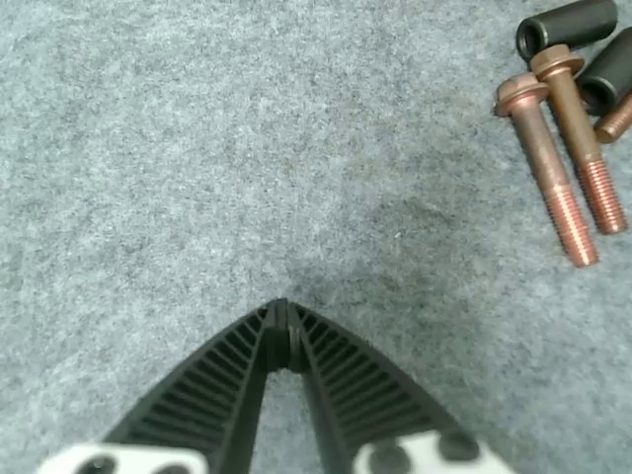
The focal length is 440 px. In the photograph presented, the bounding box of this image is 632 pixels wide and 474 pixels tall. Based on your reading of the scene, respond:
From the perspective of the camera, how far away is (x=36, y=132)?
0.18 meters

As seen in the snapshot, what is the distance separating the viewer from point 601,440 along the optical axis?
5.76 inches

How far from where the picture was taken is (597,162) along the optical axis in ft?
0.54

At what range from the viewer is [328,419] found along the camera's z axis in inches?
3.27

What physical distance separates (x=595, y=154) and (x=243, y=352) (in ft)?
0.48

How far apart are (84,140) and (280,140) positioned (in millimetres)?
79

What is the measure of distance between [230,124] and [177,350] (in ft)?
0.30

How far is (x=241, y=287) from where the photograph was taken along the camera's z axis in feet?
0.53

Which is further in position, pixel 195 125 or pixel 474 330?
pixel 195 125

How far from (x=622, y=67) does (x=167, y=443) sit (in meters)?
0.20

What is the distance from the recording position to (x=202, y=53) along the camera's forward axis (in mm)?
193

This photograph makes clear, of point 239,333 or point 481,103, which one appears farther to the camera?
point 481,103

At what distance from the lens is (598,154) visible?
166mm

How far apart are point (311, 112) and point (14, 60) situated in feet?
0.43

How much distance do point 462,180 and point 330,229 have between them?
0.182 ft

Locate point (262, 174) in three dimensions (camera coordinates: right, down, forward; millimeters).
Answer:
(-21, -25, 176)

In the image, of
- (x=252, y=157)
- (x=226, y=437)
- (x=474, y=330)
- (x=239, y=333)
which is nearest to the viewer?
(x=226, y=437)

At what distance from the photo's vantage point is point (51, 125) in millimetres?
182

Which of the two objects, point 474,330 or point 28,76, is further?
point 28,76

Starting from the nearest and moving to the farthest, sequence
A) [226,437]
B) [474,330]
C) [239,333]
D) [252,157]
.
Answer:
[226,437] → [239,333] → [474,330] → [252,157]

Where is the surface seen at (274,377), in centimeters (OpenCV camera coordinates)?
(-1.4, 4.8, 15.3)

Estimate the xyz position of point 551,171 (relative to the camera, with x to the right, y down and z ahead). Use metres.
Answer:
(0.087, -0.024, 0.164)

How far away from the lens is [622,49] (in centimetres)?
17.2
